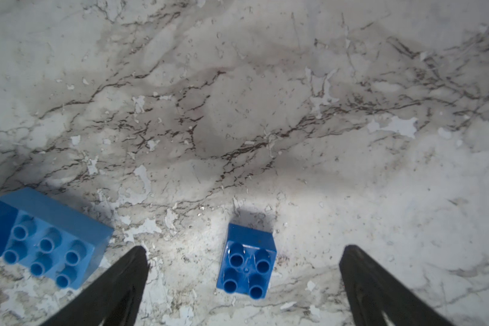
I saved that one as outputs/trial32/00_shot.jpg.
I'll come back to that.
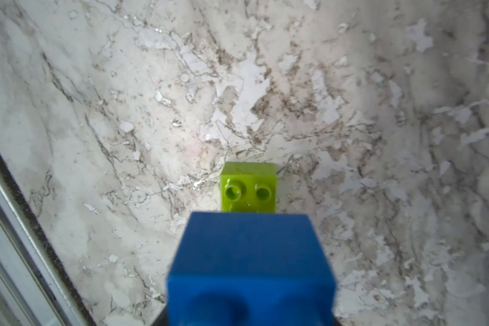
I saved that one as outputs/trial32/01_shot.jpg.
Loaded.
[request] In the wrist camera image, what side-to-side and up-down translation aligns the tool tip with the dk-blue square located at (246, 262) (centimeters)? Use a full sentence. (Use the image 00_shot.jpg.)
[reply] Along its own axes, the gripper should go toward the dk-blue square located at (246, 262) by 0 centimeters right and 3 centimeters down.
